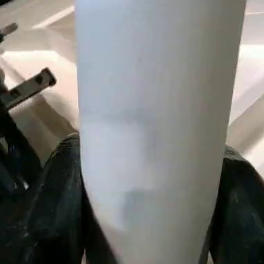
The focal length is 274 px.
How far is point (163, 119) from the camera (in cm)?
6.3
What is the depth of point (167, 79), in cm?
6.0
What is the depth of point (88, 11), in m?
0.062
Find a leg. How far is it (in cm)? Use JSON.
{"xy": [161, 97], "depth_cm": 6.1}
